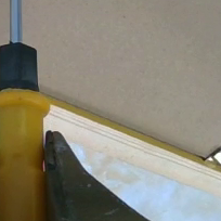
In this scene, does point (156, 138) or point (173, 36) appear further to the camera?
point (156, 138)

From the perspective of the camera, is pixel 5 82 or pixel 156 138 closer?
pixel 5 82

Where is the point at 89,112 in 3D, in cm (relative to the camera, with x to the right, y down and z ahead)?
(-1.2, 0.1, 25.3)

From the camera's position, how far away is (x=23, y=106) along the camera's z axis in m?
0.13

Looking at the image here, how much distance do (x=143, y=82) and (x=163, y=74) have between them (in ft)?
0.04

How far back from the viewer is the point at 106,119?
0.26 meters

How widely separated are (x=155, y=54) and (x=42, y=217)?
150mm

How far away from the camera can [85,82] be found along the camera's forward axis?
244mm

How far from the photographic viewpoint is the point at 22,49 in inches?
5.50

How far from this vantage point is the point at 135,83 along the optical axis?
253 mm

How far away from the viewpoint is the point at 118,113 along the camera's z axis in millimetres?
259

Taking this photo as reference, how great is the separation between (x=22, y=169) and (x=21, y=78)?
2.9 centimetres

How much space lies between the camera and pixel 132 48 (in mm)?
243

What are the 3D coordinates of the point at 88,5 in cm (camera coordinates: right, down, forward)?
(-1.1, -5.0, 22.6)

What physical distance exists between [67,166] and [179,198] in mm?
204

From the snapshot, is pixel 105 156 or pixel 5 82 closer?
pixel 5 82

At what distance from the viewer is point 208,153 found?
11.40 inches
